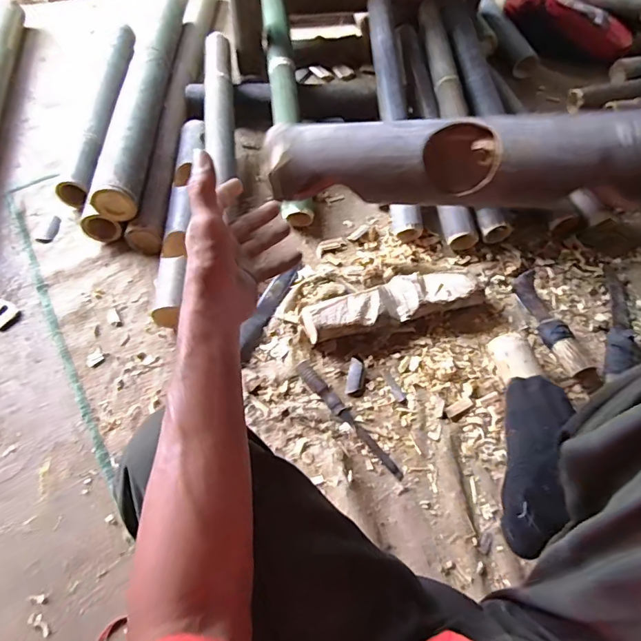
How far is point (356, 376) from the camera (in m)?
0.798
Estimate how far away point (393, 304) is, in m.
0.823
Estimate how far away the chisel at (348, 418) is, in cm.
76.2
